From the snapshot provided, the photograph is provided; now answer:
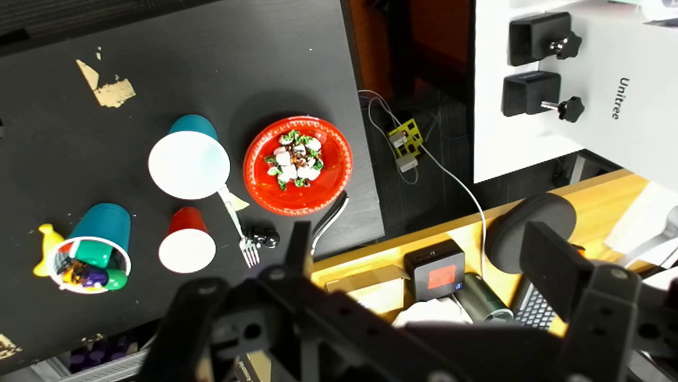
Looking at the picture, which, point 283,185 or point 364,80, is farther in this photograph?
point 364,80

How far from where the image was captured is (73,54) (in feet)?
1.67

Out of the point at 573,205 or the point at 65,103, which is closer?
the point at 65,103

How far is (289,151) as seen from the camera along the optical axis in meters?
0.64

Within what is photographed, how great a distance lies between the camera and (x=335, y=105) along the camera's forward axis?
2.131 ft

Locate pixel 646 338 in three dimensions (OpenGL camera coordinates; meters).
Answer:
(0.089, -0.043, -0.114)

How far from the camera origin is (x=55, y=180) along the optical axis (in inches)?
23.02

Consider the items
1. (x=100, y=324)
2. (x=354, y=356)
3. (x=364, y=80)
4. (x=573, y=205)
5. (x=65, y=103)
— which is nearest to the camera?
(x=354, y=356)

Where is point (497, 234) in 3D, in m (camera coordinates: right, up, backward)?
(0.355, -0.098, -0.891)

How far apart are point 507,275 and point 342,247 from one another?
1.577 feet

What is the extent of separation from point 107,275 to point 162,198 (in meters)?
0.16

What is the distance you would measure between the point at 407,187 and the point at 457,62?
0.89 meters

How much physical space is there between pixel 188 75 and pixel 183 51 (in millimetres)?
33

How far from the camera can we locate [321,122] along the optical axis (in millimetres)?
612

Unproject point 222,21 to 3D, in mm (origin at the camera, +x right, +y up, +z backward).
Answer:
(-165, 234, -537)

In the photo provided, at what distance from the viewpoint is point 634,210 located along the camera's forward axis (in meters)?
1.04

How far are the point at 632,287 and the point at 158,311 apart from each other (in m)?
0.83

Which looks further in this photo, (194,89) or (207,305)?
(194,89)

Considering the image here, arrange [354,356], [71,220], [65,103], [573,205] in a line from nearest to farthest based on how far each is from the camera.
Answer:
[354,356]
[65,103]
[71,220]
[573,205]

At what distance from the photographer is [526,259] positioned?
0.15 m

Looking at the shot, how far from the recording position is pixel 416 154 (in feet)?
5.67

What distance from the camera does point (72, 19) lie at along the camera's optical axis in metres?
1.09

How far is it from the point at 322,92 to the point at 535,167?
1782 millimetres
